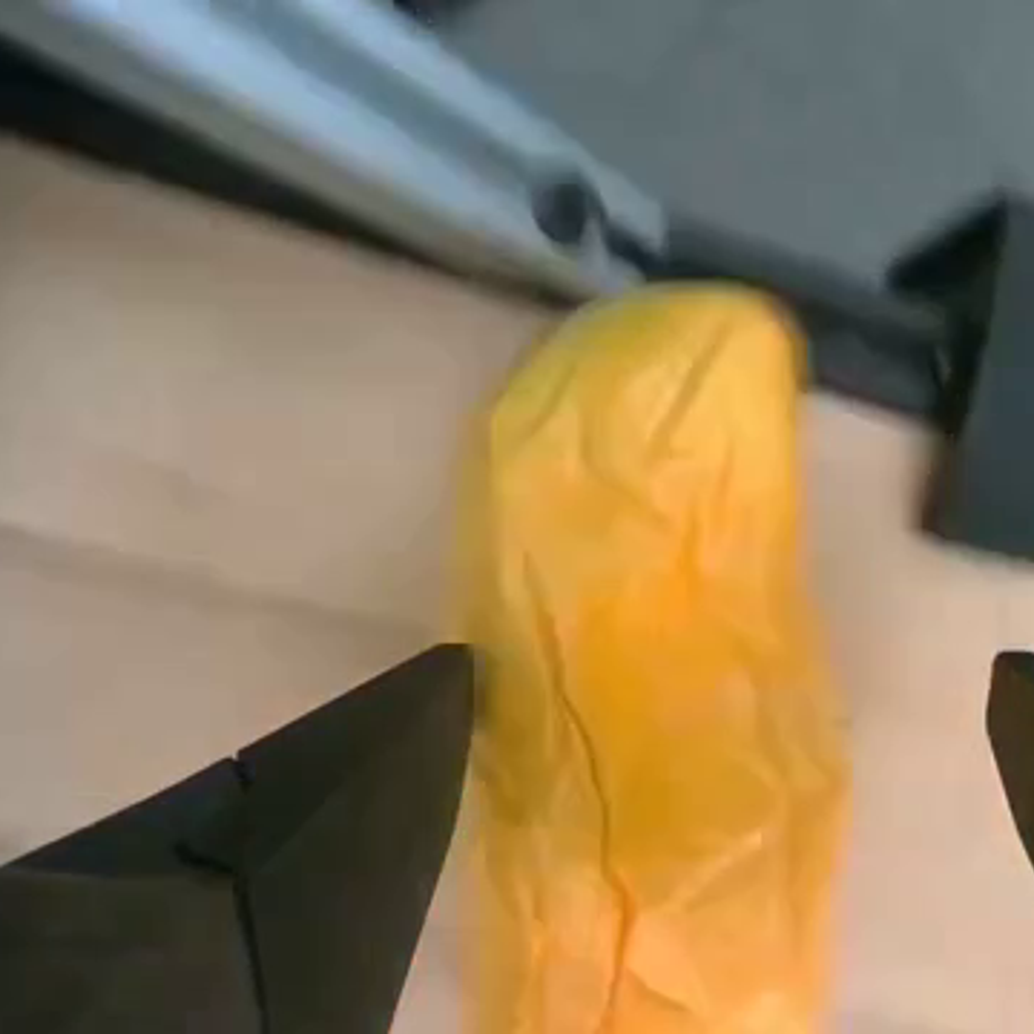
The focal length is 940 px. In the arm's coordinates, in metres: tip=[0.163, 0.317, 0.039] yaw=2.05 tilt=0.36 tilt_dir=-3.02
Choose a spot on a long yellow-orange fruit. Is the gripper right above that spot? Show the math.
Long yellow-orange fruit: pixel (656, 662)
Going straight down, the gripper lands at: (749, 681)
Gap right in the picture ≈ -0.011 m
Gap up in the picture ≈ 0.002 m
Picture right, in the arm's axes = (cos(yaw), sin(yaw)) = (cos(2.05), sin(2.05)) = (-0.461, 0.887)
Picture up, in the arm's axes = (-sin(yaw), cos(yaw)) = (-0.887, -0.461)
Move = gap right × picture right + gap up × picture up = -0.011 × (-0.461, 0.887) + 0.002 × (-0.887, -0.461) = (0.003, -0.011) m
New position = tip + move = (0.163, 0.317) + (0.003, -0.011) = (0.166, 0.306) m
Length of the move = √(0.003² + (-0.011)²) = 0.011 m
Lined up (within 0.02 m)? 0.011 < 0.02, so yes
